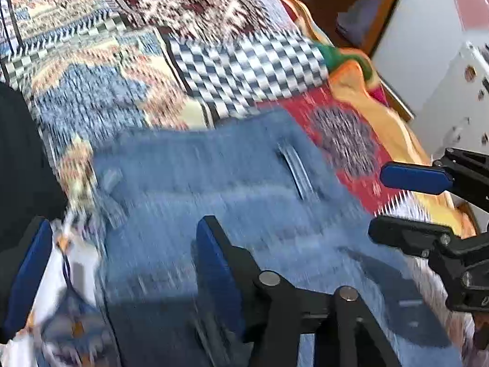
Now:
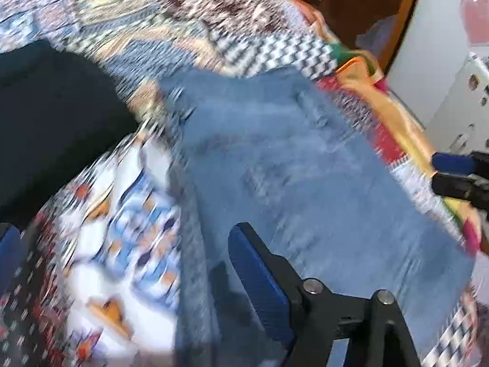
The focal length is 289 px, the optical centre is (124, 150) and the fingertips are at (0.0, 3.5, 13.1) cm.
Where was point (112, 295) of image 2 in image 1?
out of view
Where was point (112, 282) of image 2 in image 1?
out of view
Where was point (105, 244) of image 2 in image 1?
out of view
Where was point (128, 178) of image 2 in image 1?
[51, 301]
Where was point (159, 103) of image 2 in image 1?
[90, 184]
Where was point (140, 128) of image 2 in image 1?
[66, 225]
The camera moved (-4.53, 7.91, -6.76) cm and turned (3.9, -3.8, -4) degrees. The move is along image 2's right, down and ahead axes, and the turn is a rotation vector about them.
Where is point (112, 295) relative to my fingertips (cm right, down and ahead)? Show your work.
Match in image 1: out of view, so can't triangulate
Depth ≈ 17.4 cm
Right of the camera ≈ -0.8 cm
Down from the camera ≈ 9.6 cm
Offset = (right, down, depth) - fingertips = (-0.8, 9.6, 17.4) - (0.0, 3.5, 13.1) = (-0.8, 6.1, 4.3) cm
Between the fingers? no
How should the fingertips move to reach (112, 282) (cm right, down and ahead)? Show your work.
Match in image 1: out of view, so can't triangulate
Depth ≈ 18.0 cm
Right of the camera ≈ -0.8 cm
Down from the camera ≈ 8.9 cm
Offset = (right, down, depth) - fingertips = (-0.8, 8.9, 18.0) - (0.0, 3.5, 13.1) = (-0.8, 5.4, 4.9) cm
Between the fingers? no
